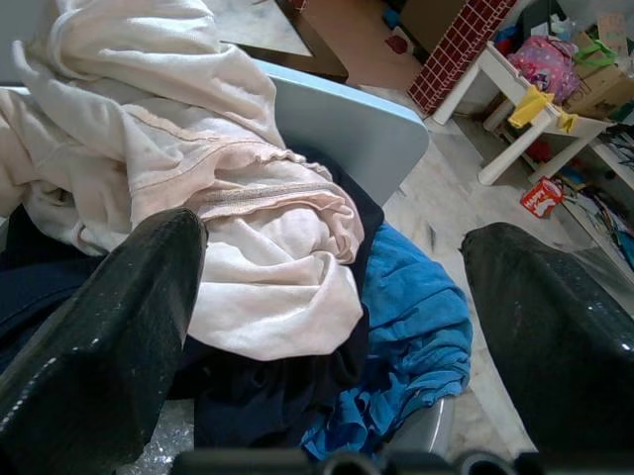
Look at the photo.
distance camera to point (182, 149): 21.4 centimetres
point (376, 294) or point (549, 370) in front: point (549, 370)
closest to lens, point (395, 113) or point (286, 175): point (286, 175)
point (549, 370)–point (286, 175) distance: 18.3 centimetres
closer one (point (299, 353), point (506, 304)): point (506, 304)
